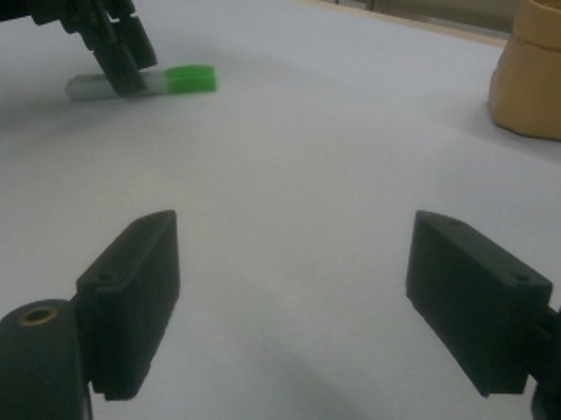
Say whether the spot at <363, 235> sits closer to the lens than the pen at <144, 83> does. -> yes
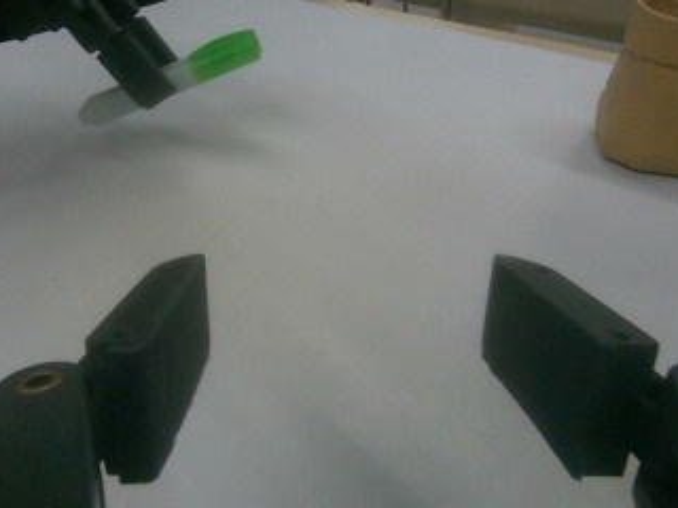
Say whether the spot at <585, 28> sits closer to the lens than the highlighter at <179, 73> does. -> no
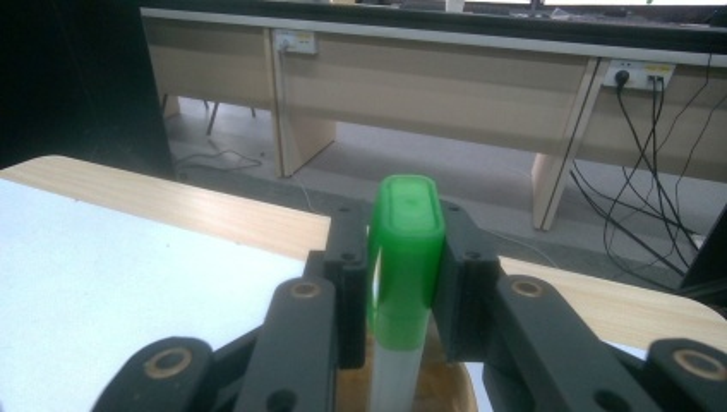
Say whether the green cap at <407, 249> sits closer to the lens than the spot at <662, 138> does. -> yes
